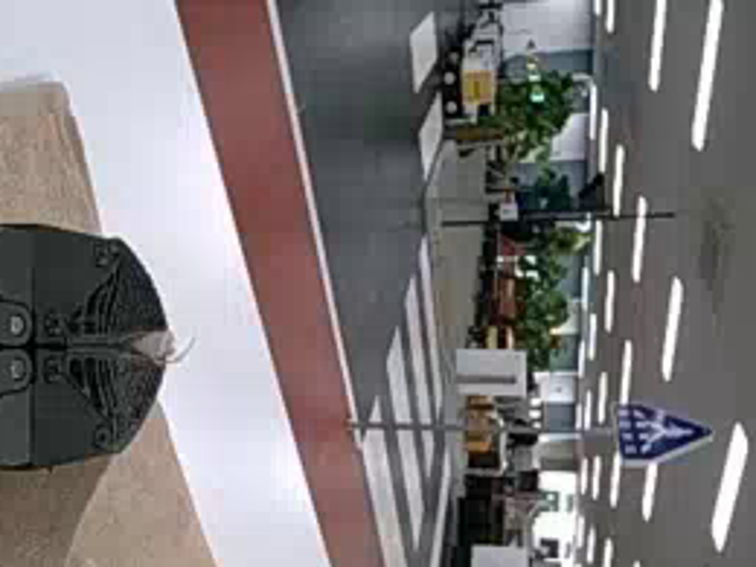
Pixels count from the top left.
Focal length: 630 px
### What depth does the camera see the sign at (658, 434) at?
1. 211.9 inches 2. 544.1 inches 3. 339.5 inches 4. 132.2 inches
4. 132.2 inches

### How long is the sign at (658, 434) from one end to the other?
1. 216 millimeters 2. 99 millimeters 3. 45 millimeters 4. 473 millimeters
4. 473 millimeters

